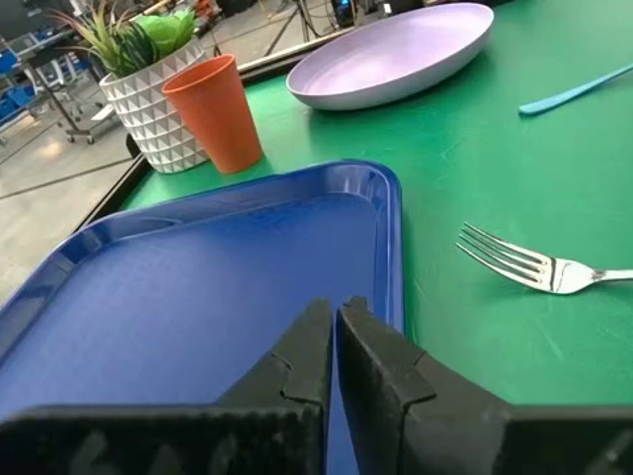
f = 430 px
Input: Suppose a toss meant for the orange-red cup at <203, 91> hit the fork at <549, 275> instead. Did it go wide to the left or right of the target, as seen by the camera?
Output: Right
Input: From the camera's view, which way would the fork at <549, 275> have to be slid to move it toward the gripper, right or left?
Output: Left
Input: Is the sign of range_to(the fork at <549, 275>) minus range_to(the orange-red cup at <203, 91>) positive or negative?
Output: Negative
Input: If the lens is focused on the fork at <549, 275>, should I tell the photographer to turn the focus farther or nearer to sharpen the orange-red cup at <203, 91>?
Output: Farther
